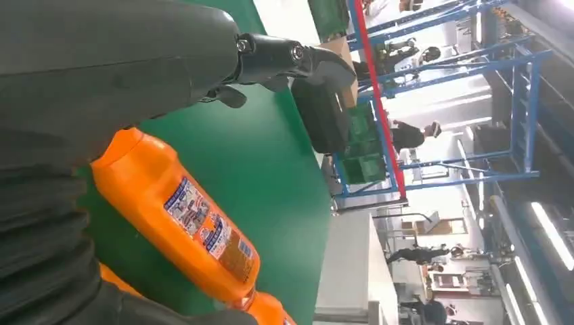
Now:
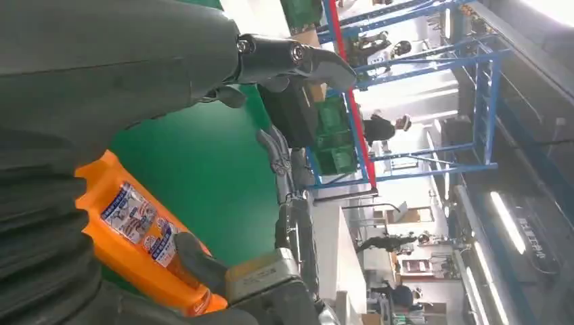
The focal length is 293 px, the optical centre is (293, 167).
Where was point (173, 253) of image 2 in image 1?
[224, 246]
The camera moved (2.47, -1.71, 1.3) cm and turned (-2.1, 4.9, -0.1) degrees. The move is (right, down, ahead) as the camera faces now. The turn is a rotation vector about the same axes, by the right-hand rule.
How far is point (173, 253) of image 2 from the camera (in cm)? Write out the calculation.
Same point in image 1: (224, 246)
Lens distortion: small
With the camera's turn undone = (224, 246) rotated by (2.1, -4.9, 0.1) degrees = (198, 236)
Disparity in x = 198 - 173 = 25 px
Pixels from centre = 198 - 293 = -95 px
Depth = (focal length × move right - pixels from centre × move ahead) / disparity = (293 × 2.47 - (-95) × 1.3) / 25 = (723.71 - (-123.5)) / 25 = 847.21 / 25 = 33.9 cm
